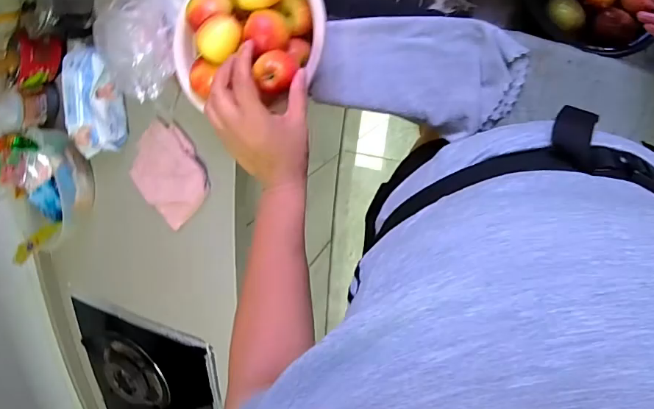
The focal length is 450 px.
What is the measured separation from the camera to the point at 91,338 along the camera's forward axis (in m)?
1.01

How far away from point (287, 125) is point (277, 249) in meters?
0.13

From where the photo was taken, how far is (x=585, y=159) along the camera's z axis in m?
0.27

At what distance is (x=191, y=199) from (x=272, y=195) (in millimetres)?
328

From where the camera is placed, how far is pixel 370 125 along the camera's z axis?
89.41 inches

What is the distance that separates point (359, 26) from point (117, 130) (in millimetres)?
458

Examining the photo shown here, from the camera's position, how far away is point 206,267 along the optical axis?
0.80 metres

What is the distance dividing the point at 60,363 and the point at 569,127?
1292 mm

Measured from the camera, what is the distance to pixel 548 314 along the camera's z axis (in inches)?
6.40

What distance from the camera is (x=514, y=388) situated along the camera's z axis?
0.15 metres

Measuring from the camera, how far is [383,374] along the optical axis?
181mm

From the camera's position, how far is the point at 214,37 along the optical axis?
0.52 meters

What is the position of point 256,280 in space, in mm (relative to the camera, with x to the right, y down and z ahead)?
(-74, 76, 456)

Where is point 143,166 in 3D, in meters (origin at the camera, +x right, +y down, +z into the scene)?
(-0.339, -0.067, 0.775)

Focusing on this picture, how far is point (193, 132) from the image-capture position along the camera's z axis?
28.41 inches

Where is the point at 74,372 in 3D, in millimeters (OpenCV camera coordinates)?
(-733, 437, 1052)
